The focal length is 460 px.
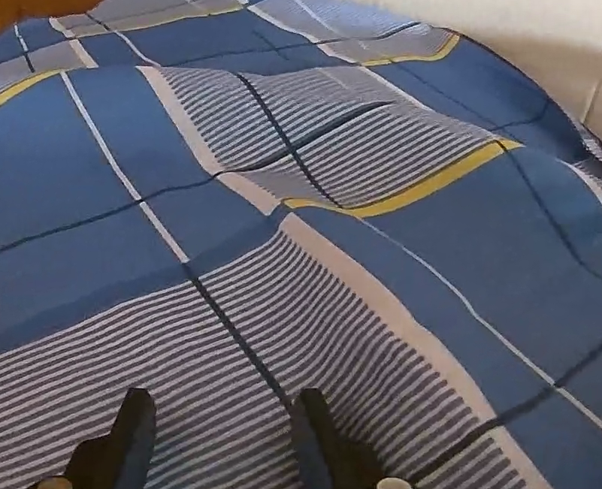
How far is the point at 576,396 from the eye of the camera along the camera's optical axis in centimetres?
11.6

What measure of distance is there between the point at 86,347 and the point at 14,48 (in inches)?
13.21

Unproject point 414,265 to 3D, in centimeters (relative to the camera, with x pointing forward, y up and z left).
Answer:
(15.6, -0.7, -3.9)

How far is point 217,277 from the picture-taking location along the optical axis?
16.0 centimetres

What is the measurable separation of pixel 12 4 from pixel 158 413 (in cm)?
45.0

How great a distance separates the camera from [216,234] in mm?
176

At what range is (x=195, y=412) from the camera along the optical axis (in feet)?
0.396

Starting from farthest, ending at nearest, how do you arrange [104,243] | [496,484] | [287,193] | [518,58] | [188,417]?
[518,58]
[287,193]
[104,243]
[188,417]
[496,484]

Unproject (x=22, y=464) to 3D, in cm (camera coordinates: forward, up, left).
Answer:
(9.8, -6.0, 7.4)

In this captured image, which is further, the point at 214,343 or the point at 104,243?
the point at 104,243

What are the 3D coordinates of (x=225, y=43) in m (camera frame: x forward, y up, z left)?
(0.336, 0.158, 0.054)

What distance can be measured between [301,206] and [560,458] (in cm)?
12.7

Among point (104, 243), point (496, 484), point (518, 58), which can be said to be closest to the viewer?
point (496, 484)

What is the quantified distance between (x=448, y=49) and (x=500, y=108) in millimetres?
88

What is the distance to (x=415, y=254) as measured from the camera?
17.7 cm

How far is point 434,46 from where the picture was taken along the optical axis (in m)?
0.373

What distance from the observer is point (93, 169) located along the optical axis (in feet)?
0.662

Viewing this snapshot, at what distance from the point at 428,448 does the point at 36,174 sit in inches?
7.95

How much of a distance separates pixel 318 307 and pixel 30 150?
167mm

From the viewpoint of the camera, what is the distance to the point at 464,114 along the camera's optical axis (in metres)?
0.294

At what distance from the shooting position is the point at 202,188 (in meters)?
0.197

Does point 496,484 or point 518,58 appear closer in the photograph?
point 496,484
